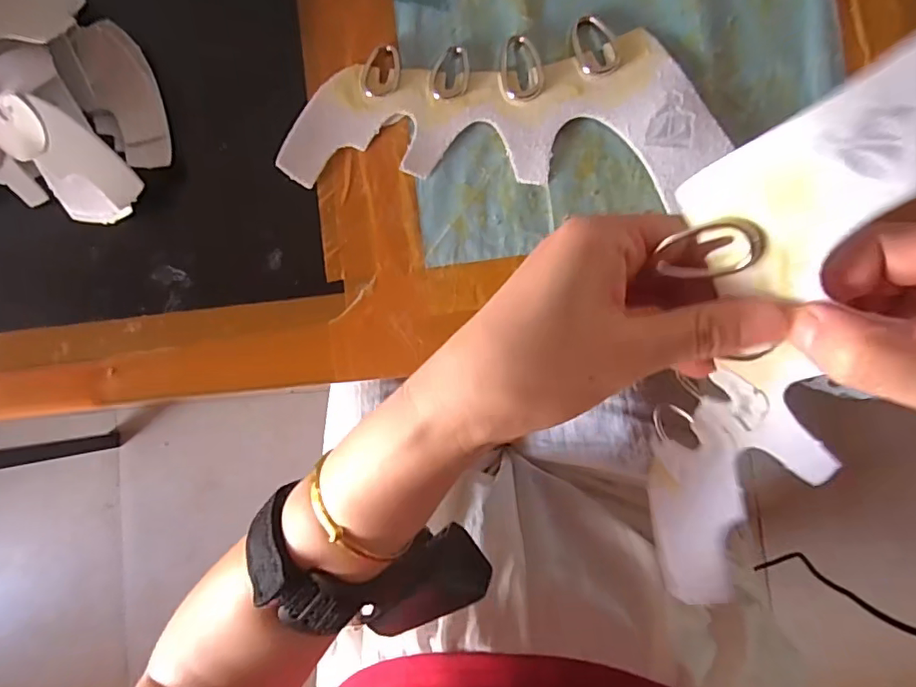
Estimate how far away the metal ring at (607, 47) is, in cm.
26.0
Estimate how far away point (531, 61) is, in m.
0.26
